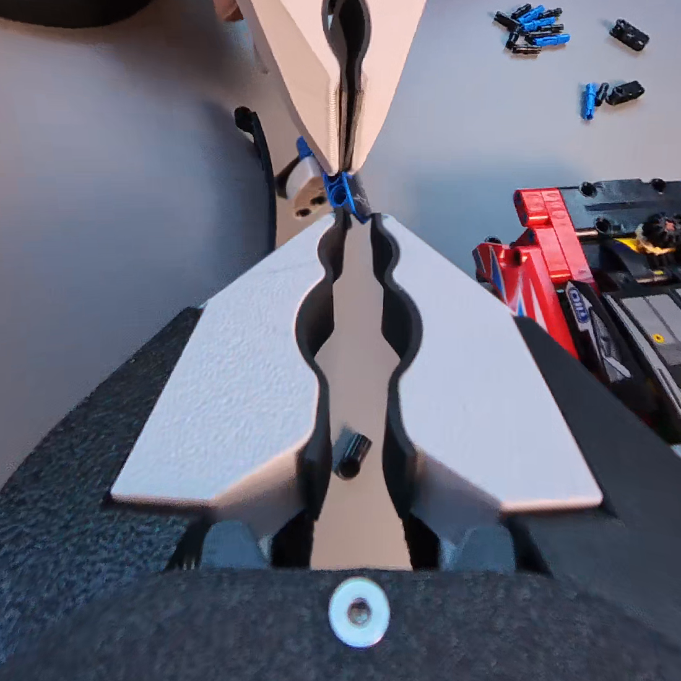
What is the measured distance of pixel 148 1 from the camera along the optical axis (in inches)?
9.69

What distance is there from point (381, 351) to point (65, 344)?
0.119 meters

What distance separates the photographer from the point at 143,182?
0.216 meters

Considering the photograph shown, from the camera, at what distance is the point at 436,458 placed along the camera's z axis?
71mm

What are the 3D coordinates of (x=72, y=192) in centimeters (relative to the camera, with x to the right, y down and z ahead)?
(-11.4, -6.5, 21.2)

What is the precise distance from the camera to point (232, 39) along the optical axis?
247mm

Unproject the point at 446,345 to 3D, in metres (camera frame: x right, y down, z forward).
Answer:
(0.019, 0.000, 0.088)

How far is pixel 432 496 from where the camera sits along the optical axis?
0.247 ft

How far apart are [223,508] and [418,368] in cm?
3.6

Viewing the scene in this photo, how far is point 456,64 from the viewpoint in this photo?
0.258 m

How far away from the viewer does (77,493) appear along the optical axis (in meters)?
0.070

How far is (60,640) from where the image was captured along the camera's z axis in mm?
54

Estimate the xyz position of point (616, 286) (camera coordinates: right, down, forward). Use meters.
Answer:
(0.092, -0.019, 0.160)

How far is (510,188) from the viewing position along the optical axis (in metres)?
0.236
